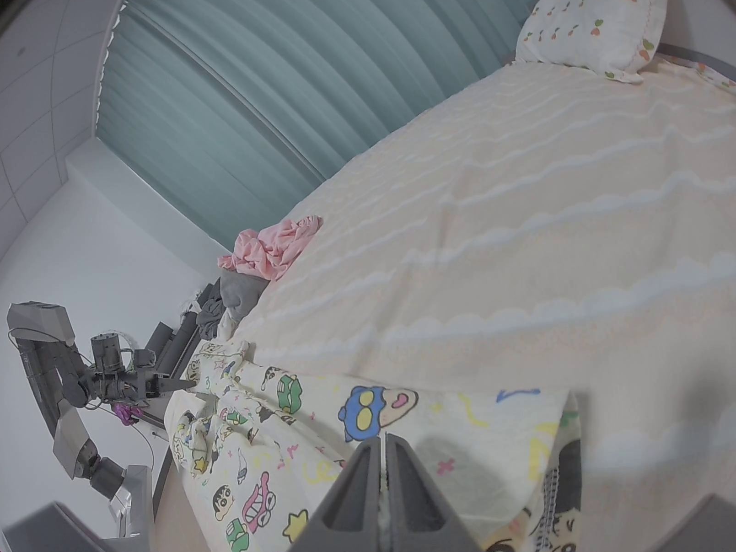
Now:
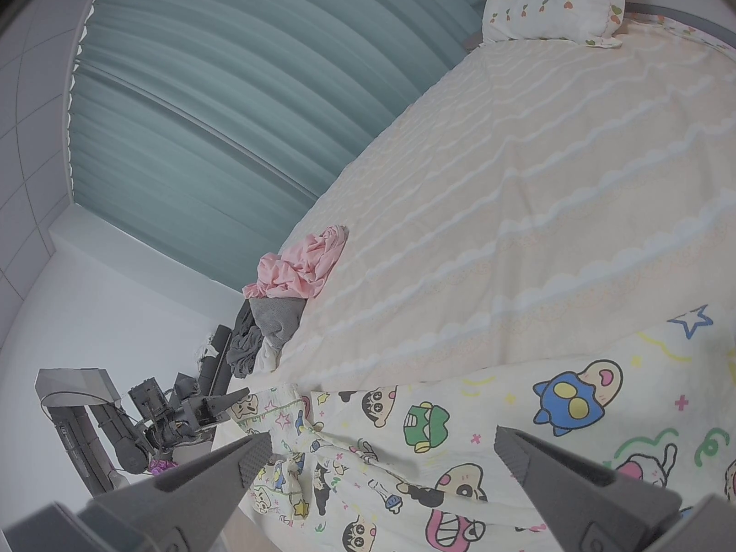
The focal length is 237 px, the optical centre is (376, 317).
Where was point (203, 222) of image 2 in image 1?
[213, 181]
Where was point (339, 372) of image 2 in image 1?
[261, 356]
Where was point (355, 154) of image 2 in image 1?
[368, 146]
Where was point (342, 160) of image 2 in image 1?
[357, 149]
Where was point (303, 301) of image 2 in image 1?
[266, 282]
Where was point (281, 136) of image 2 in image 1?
[302, 114]
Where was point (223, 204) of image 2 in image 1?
[235, 168]
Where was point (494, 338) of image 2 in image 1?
[354, 363]
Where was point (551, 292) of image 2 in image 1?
[412, 335]
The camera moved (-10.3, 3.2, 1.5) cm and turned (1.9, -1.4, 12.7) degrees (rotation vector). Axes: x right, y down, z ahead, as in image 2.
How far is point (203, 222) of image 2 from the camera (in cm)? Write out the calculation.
Match in image 1: (213, 181)
Lens distortion: too large to triangulate
Depth by eye ≈ 170.6 cm
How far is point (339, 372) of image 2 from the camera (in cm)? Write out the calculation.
Match in image 1: (261, 356)
Lens distortion: too large to triangulate
Depth by eye ≈ 34.4 cm
